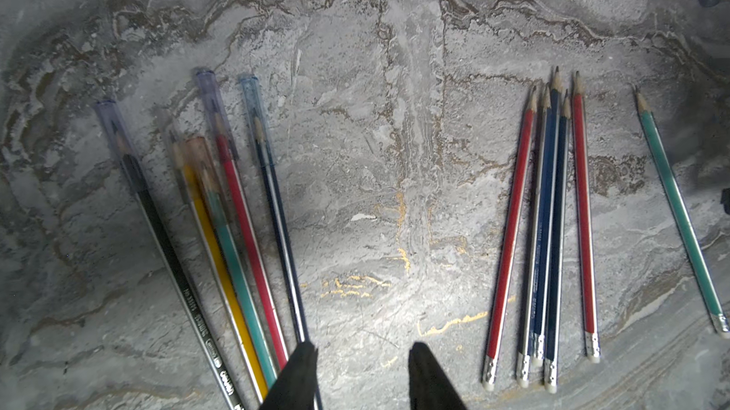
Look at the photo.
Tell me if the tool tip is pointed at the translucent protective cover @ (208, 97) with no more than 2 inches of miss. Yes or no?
No
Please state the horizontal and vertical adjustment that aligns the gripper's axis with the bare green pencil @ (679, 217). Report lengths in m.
Right 0.228 meters, then down 0.027 meters
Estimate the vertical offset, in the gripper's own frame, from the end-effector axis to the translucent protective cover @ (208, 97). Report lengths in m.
Up 0.057 meters
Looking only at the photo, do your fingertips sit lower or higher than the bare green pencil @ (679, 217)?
Lower
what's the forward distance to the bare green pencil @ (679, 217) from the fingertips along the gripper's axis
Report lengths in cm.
Roughly 12.5 centimeters
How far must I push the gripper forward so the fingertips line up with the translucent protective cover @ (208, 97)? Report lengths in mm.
Roughly 106 millimeters
